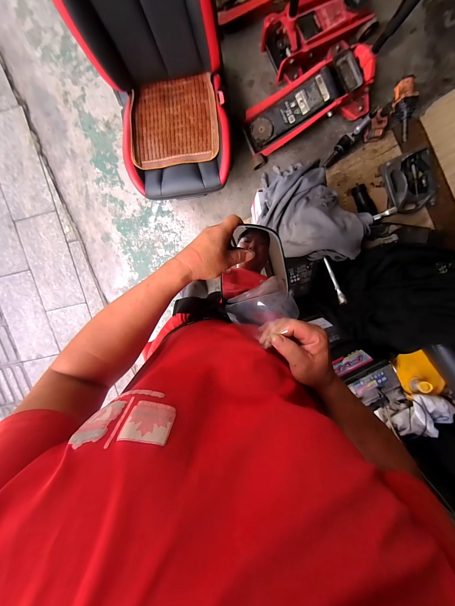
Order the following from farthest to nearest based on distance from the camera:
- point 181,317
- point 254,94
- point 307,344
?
point 254,94
point 181,317
point 307,344

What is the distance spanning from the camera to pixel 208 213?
4.402ft

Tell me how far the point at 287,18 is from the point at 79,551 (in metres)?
1.63

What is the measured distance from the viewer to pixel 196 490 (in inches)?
6.36

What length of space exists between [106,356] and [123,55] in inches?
51.37

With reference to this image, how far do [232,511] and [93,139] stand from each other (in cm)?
189.1

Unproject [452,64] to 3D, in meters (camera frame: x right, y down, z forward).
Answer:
(1.139, -1.212, 1.158)

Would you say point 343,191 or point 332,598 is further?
point 343,191

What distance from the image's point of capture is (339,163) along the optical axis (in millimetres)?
1248

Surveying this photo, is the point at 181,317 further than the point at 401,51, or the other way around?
the point at 401,51

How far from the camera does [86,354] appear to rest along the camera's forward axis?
297mm

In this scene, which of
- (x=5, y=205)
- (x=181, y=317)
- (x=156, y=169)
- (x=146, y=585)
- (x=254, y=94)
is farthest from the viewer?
(x=5, y=205)

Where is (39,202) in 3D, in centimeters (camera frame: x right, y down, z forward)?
(-126.6, -67.8, 153.7)

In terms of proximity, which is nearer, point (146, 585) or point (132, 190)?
point (146, 585)

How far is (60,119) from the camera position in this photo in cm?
143.7

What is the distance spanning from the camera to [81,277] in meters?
1.56

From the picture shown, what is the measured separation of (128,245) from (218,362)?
1.41 metres

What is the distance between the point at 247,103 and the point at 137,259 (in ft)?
3.52

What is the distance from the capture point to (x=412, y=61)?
45.55 inches

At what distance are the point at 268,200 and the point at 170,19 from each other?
728 mm

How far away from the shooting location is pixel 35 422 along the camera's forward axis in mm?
232

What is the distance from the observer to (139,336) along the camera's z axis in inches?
13.13

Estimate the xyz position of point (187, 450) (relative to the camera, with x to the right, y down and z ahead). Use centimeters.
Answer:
(-3.2, 12.0, 18.5)
